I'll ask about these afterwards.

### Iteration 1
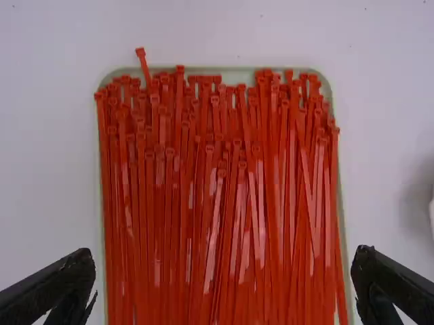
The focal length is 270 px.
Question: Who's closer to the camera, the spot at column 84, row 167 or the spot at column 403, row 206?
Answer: the spot at column 84, row 167


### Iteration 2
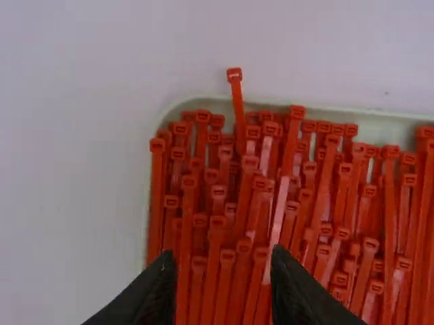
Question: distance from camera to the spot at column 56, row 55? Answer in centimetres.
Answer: approx. 17.5 centimeters


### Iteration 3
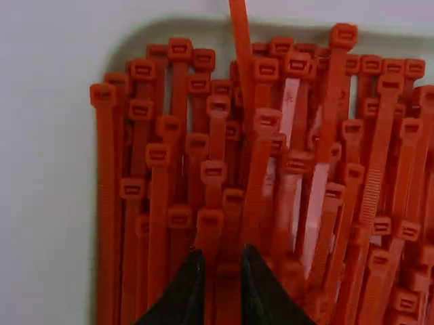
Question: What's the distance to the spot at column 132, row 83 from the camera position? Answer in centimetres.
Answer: approx. 10.1 centimeters

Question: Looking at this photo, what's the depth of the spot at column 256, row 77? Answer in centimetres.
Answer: approx. 9.6 centimeters


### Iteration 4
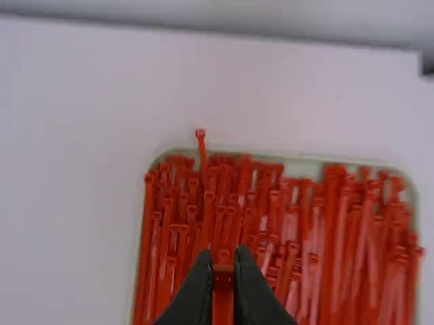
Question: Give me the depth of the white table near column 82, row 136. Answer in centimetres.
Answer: approx. 26.9 centimeters

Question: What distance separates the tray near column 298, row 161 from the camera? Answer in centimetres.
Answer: approx. 26.4 centimeters

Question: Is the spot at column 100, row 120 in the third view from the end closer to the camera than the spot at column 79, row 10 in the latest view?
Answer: yes

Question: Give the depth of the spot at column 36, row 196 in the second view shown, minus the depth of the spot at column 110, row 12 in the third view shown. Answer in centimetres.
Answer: 6.1 centimeters

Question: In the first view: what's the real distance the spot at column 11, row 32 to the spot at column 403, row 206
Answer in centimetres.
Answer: approx. 48.4 centimeters

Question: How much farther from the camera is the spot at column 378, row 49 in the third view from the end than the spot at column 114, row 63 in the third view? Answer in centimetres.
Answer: 7.8 centimeters

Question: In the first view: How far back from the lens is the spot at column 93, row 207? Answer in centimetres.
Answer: approx. 26.8 centimeters

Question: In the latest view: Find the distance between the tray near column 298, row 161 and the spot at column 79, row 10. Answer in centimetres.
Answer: approx. 29.3 centimeters

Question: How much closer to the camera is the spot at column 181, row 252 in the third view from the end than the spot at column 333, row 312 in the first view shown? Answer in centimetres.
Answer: 13.4 centimeters

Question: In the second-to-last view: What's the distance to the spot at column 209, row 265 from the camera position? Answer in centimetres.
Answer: approx. 9.6 centimeters

